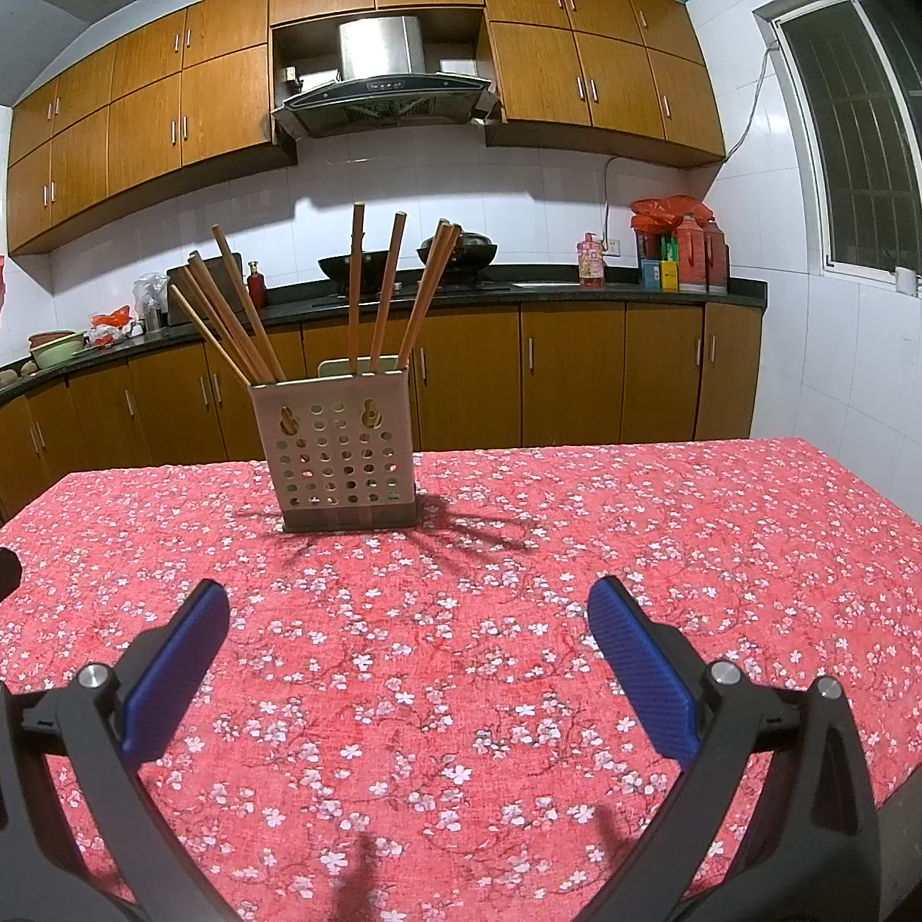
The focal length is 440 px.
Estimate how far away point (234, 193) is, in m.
1.68
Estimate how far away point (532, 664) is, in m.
0.23
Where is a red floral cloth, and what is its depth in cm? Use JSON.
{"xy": [409, 731], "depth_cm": 20.2}
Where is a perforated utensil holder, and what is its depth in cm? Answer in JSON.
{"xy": [334, 437], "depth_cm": 35.6}
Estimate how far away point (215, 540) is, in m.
0.39
